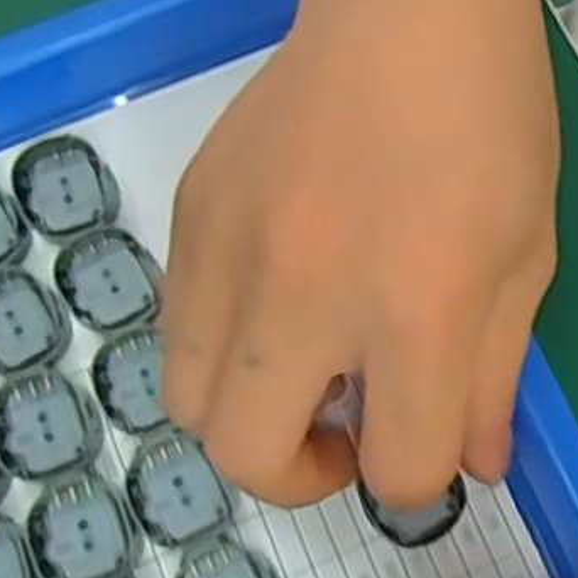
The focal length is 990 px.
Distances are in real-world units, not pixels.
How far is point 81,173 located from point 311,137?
0.103 metres

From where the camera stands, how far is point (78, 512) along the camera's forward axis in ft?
0.831

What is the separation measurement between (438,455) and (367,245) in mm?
47

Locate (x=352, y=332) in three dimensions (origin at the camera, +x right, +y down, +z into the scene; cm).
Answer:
(1.2, 0.8, 18.9)

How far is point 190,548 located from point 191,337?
64 millimetres

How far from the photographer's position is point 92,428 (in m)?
0.259

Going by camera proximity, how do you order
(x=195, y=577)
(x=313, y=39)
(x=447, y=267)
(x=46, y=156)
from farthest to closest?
(x=46, y=156), (x=195, y=577), (x=313, y=39), (x=447, y=267)

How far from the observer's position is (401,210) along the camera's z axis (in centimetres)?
18.4

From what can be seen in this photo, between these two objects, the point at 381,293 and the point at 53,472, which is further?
the point at 53,472

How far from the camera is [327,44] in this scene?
0.206m

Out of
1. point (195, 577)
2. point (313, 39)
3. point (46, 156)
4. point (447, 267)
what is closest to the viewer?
point (447, 267)

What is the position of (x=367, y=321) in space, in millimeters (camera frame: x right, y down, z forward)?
(15, 6, 187)

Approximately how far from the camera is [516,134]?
194mm

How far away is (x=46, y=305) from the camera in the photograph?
26.8cm

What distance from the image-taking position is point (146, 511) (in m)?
0.252

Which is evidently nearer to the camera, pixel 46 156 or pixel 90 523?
pixel 90 523

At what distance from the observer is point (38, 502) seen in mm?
251

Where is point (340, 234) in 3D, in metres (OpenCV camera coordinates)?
(0.010, -0.010, 0.185)

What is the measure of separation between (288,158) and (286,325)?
0.033 meters

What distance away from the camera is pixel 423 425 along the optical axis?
0.639 feet

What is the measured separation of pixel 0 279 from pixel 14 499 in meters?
0.058

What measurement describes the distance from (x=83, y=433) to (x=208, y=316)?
6.8 centimetres
